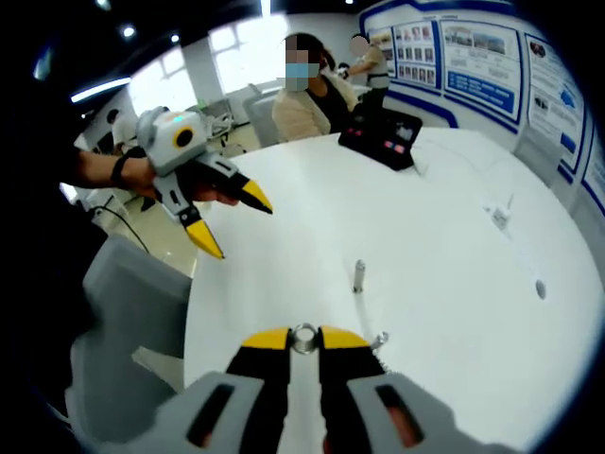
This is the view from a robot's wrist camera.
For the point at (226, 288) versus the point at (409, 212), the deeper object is the point at (409, 212).
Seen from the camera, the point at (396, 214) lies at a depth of 319 mm.
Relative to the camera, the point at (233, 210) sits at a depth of 398 mm.
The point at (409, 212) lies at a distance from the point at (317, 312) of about 234 mm.
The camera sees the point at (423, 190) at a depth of 352 mm.
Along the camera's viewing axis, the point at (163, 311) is 247 mm out.
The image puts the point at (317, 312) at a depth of 230 mm.
